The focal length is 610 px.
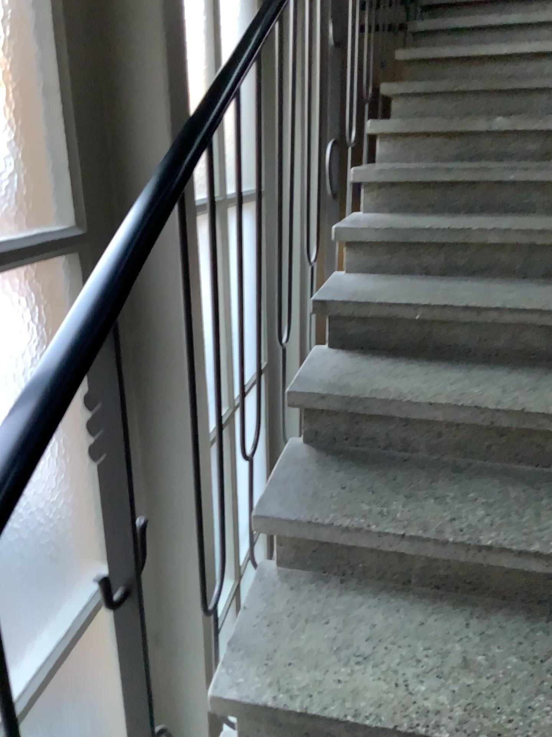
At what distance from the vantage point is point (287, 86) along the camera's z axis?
56.3 inches

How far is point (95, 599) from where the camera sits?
1477mm

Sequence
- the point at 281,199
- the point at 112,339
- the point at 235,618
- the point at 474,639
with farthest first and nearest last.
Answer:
the point at 281,199 → the point at 235,618 → the point at 474,639 → the point at 112,339

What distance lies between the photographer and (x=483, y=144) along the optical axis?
7.81 feet

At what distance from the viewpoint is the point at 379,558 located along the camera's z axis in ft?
4.35

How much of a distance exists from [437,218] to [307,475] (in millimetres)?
1037

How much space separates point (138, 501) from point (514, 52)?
8.64 ft

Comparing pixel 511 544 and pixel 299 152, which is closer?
pixel 511 544

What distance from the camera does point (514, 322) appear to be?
1.65 metres

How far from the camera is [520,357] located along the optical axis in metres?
1.69

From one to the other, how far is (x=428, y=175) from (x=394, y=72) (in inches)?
45.4

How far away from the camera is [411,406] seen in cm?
150

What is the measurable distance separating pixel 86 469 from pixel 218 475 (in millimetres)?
627

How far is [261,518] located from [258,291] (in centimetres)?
52

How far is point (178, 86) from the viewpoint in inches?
52.1

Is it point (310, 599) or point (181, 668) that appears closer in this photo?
point (310, 599)

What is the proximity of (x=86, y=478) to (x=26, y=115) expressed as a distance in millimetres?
908

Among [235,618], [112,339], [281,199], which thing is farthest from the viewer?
[281,199]

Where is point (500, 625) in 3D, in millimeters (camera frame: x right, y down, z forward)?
(444, 520, 1193)

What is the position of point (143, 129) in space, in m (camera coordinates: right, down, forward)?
(-0.29, -0.51, 1.35)

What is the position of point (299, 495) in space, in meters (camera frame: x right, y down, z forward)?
(0.05, 0.30, 1.37)

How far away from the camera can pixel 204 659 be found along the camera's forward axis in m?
1.81

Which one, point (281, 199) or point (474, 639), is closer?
point (474, 639)
